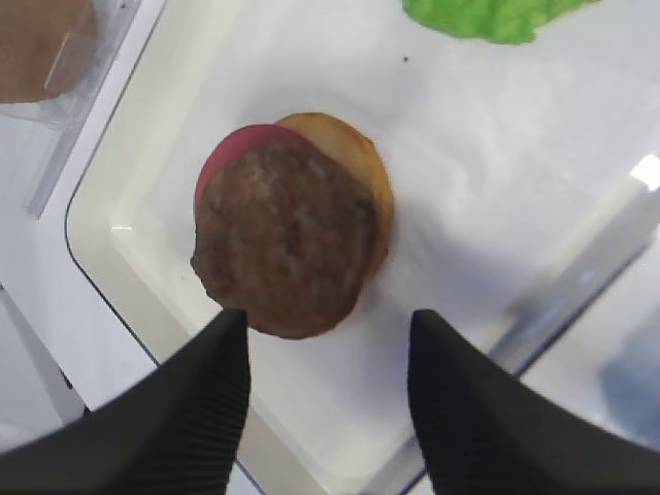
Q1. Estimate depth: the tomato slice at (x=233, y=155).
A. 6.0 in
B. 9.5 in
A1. B

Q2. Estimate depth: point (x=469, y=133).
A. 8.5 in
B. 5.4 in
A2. A

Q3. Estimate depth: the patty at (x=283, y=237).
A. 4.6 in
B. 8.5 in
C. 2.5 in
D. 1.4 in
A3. B

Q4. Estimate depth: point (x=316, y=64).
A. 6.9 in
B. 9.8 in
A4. B

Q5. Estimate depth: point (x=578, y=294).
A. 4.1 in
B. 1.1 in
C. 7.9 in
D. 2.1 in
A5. C

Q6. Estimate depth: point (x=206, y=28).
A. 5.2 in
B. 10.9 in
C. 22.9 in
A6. B

